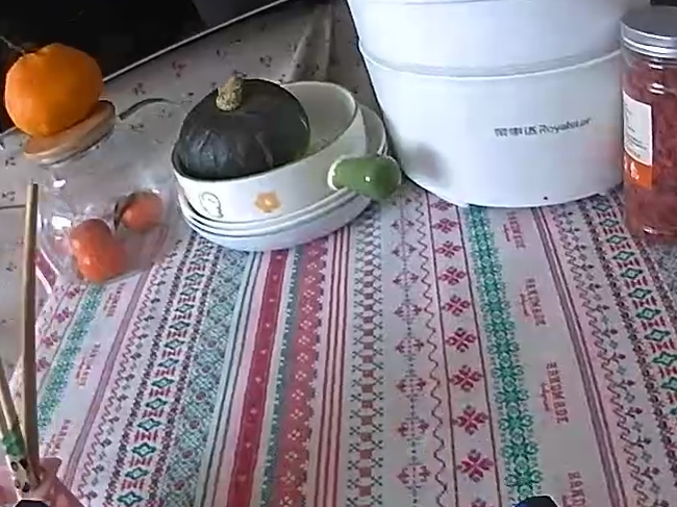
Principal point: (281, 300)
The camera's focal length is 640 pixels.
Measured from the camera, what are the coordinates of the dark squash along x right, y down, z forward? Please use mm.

[-24, -133, 438]

